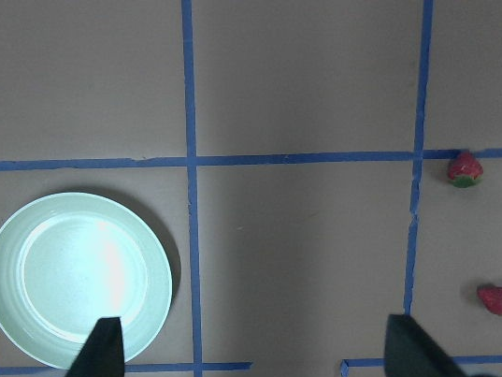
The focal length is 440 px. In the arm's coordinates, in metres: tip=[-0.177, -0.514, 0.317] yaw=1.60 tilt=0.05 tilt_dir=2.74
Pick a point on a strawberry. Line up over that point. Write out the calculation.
Strawberry: at (497, 298)
Where the gripper would land: (233, 210)
Offset right in the image ≈ 0.282 m
Offset up in the image ≈ -0.096 m
Image right, in the arm's axes = (cos(yaw), sin(yaw)) = (cos(1.60), sin(1.60)) = (-0.029, 1.000)
Image up, in the arm's axes = (-sin(yaw), cos(yaw)) = (-1.000, -0.029)
Move = offset right * image right + offset up * image up = 0.282 * (-0.029, 1.000) + (-0.096) * (-1.000, -0.029) = (0.088, 0.285) m
Target = tip + move = (-0.177, -0.514) + (0.088, 0.285) = (-0.089, -0.229) m
Length of the move = sqrt(0.088^2 + 0.285^2) = 0.298 m
Lined up to begin with (within 0.02 m)? 0.298 >= 0.02, so no
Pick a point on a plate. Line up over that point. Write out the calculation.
Plate: at (74, 259)
Where the gripper would land: (233, 210)
Offset right in the image ≈ -0.174 m
Offset up in the image ≈ -0.051 m
Image right, in the arm's axes = (cos(yaw), sin(yaw)) = (cos(1.60), sin(1.60)) = (-0.029, 1.000)
Image up, in the arm's axes = (-sin(yaw), cos(yaw)) = (-1.000, -0.029)
Move = offset right * image right + offset up * image up = -0.174 * (-0.029, 1.000) + (-0.051) * (-1.000, -0.029) = (0.056, -0.173) m
Target = tip + move = (-0.177, -0.514) + (0.056, -0.173) = (-0.121, -0.687) m
Length of the move = sqrt(0.056^2 + (-0.173)^2) = 0.182 m
Lined up to begin with (within 0.02 m)? 0.182 >= 0.02, so no
